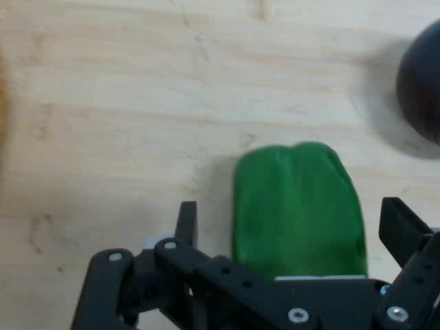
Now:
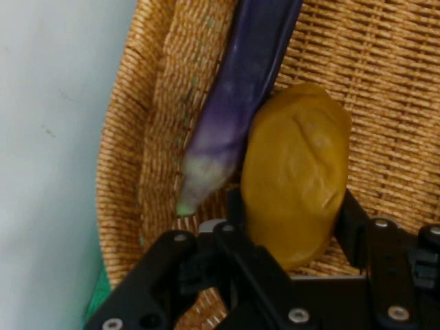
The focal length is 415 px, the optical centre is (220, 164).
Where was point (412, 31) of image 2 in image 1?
out of view
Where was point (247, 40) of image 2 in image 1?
out of view
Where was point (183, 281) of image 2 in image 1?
moved
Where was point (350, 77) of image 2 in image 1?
out of view
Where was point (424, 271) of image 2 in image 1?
out of view
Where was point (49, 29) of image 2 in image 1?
out of view
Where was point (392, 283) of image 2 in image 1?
on the gripper
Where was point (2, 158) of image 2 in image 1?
out of view
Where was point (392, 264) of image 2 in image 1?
on the gripper
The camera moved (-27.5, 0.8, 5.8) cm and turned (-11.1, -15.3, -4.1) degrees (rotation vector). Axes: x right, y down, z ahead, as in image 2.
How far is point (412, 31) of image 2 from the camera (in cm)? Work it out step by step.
In image 1: out of view, so can't triangulate
Depth ≈ 22.4 cm
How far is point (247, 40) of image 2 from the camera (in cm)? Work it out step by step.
In image 1: out of view, so can't triangulate
Depth ≈ 20.8 cm
